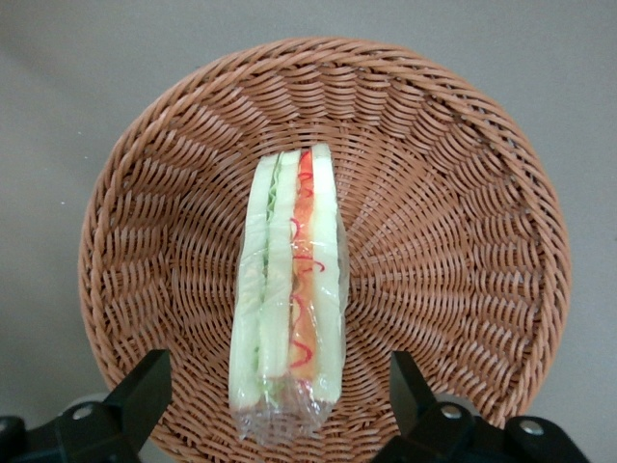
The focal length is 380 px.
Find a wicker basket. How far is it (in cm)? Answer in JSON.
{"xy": [453, 219], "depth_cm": 25.5}
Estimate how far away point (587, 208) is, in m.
0.267
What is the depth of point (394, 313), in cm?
26.7
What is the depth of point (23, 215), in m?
0.275
